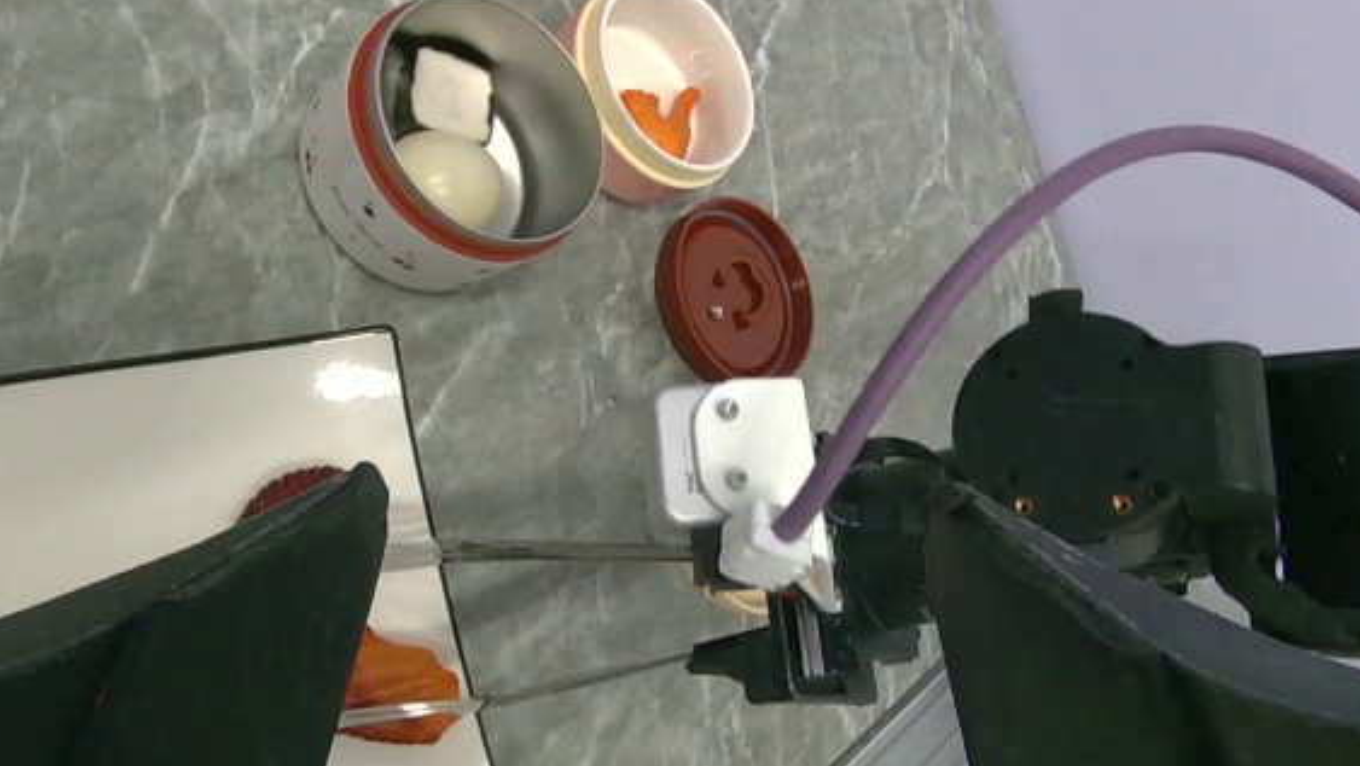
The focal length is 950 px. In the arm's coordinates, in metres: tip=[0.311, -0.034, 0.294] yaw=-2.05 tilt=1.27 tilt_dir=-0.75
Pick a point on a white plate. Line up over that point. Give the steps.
White plate: at (68, 477)
Where the gripper would land: (194, 586)
Gap right in the image ≈ -0.050 m
Gap up in the image ≈ 0.033 m
Image right, in the arm's axes = (cos(yaw), sin(yaw)) = (cos(-2.05), sin(-2.05)) = (-0.461, -0.887)
Image up, in the arm's axes = (-sin(yaw), cos(yaw)) = (0.887, -0.461)
Move = gap right * image right + gap up * image up = -0.050 * (-0.461, -0.887) + 0.033 * (0.887, -0.461) = (0.052, 0.029) m
Goal = tip + move = (0.311, -0.034) + (0.052, 0.029) = (0.363, -0.005) m
Distance to move = sqrt(0.052^2 + 0.029^2) = 0.060 m
Lined up already (within 0.02 m)? 0.060 >= 0.02, so no
